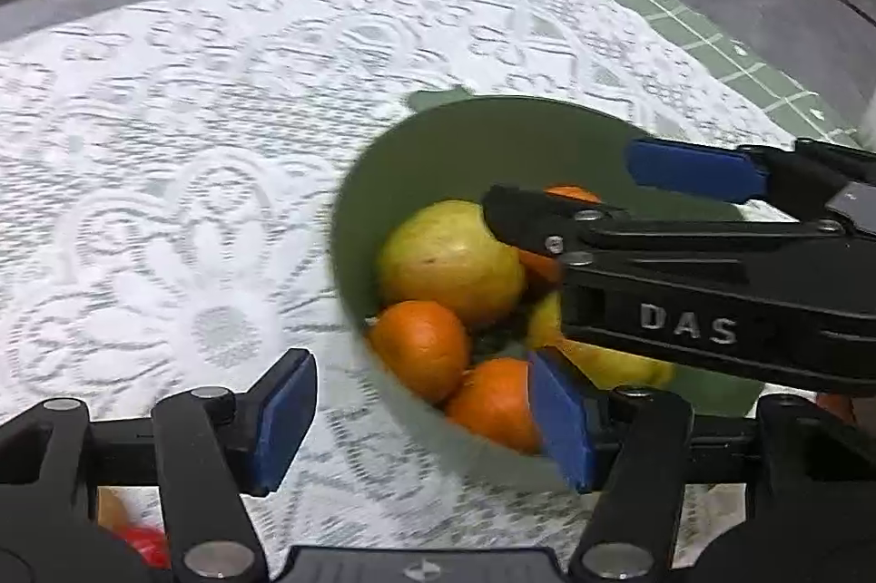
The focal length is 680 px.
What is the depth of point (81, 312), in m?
0.310
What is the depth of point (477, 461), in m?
0.233
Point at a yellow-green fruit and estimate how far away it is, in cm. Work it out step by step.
Position in the image: (445, 257)
Edge pixels: (386, 242), (525, 280)
Span in the image = sqrt((525 - 386)^2 + (280 - 242)^2) = 144 px
True span ≈ 6.5 cm
Distance = focal length * true span / span in the image = 680 * 6.5 / 144 = 30.7 cm
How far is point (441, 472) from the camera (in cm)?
28.0
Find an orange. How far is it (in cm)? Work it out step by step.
Position in the image: (419, 339)
Edge pixels: (388, 308), (461, 381)
Span in the image = sqrt((461 - 388)^2 + (381 - 308)^2) = 103 px
True span ≈ 4.2 cm
Distance = focal length * true span / span in the image = 680 * 4.2 / 103 = 27.7 cm
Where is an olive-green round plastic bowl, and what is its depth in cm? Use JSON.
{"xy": [460, 147], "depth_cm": 33.5}
